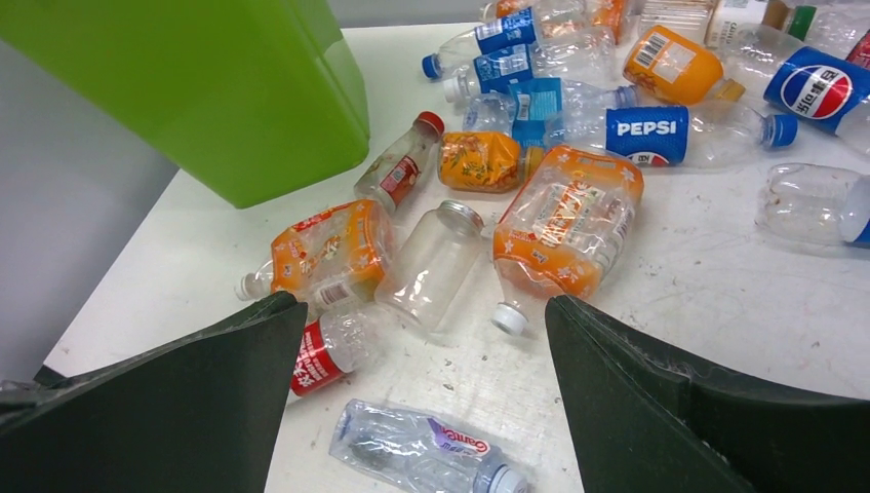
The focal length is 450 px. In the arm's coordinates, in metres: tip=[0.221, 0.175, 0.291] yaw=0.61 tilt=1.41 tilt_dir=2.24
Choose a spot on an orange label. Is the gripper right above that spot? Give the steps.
Orange label: pixel (481, 159)
Where the gripper would land: (536, 428)
Gap right in the picture ≈ -0.023 m
Gap up in the picture ≈ 0.275 m
Picture right, in the arm's axes = (cos(yaw), sin(yaw)) = (cos(0.61), sin(0.61)) = (0.820, 0.573)
Picture up, in the arm's axes = (-sin(yaw), cos(yaw)) = (-0.573, 0.820)
Move = gap right * picture right + gap up * picture up = -0.023 * (0.820, 0.573) + 0.275 * (-0.573, 0.820) = (-0.176, 0.212) m
New position = tip + move = (0.221, 0.175) + (-0.176, 0.212) = (0.045, 0.387) m
Length of the move = sqrt((-0.176)^2 + 0.212^2) = 0.276 m
Lined up (within 0.02 m)? 0.276 >= 0.02, so no
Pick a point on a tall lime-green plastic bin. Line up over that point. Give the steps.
Tall lime-green plastic bin: pixel (225, 76)
Where the gripper would land: (536, 428)
Gap right in the picture ≈ -0.262 m
Gap up in the picture ≈ 0.333 m
Picture right, in the arm's axes = (cos(yaw), sin(yaw)) = (cos(0.61), sin(0.61)) = (0.820, 0.573)
Picture up, in the arm's axes = (-sin(yaw), cos(yaw)) = (-0.573, 0.820)
Move = gap right * picture right + gap up * picture up = -0.262 * (0.820, 0.573) + 0.333 * (-0.573, 0.820) = (-0.406, 0.123) m
New position = tip + move = (0.221, 0.175) + (-0.406, 0.123) = (-0.185, 0.298) m
Length of the move = sqrt((-0.406)^2 + 0.123^2) = 0.424 m
Lined up before the move (within 0.02 m)? 0.424 >= 0.02, so no
